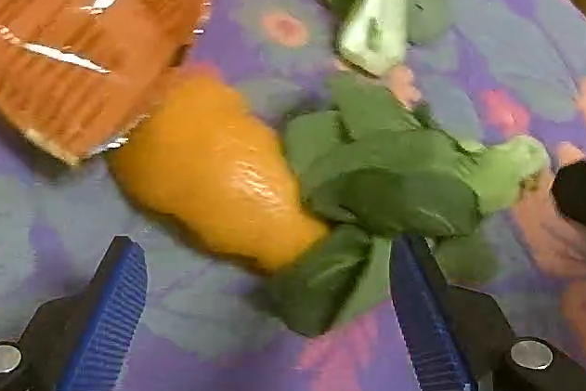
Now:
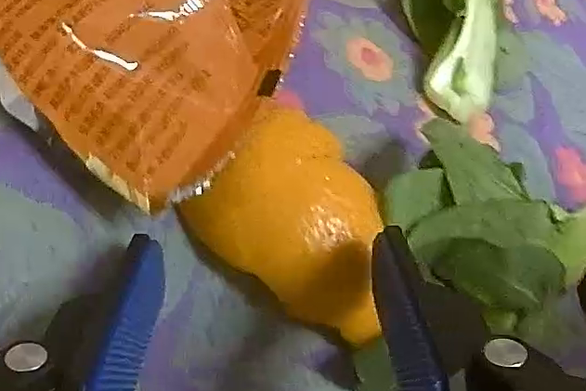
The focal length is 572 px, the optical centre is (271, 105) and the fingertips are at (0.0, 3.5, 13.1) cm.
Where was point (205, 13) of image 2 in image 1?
[119, 4]
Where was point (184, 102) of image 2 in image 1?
[103, 78]
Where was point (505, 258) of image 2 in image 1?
[405, 185]
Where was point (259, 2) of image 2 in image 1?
out of view
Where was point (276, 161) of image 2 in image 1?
[186, 117]
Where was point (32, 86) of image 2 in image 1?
out of view
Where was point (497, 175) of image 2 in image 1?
[394, 112]
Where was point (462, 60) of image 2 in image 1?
[375, 20]
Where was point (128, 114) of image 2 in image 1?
[56, 91]
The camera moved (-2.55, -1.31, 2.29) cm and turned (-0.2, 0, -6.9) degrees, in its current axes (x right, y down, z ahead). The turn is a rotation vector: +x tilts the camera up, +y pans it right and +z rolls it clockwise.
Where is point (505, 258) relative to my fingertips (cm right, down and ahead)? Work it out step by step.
Match in image 1: (405, 185)
Lens distortion: too large to triangulate
Estimated depth ≈ 13.8 cm
Right of the camera ≈ 6.2 cm
Down from the camera ≈ 4.0 cm
From the fingertips = (right, down, depth) - fingertips = (6.2, 4.0, 13.8) - (0.0, 3.5, 13.1) = (6.2, 0.5, 0.7) cm
Between the fingers? no
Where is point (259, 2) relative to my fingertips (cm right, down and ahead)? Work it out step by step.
Match in image 1: out of view, so can't triangulate
Estimated depth ≈ 15.5 cm
Right of the camera = (x - centre x) * depth / focal length = (259 - 271) * 15.5 / 572 = -0.3 cm
Down from the camera = (y - centre y) * depth / focal length = (2 - 105) * 15.5 / 572 = -2.8 cm
From the fingertips = (right, down, depth) - fingertips = (-0.3, -2.8, 15.5) - (0.0, 3.5, 13.1) = (-0.3, -6.3, 2.4) cm
Between the fingers? no
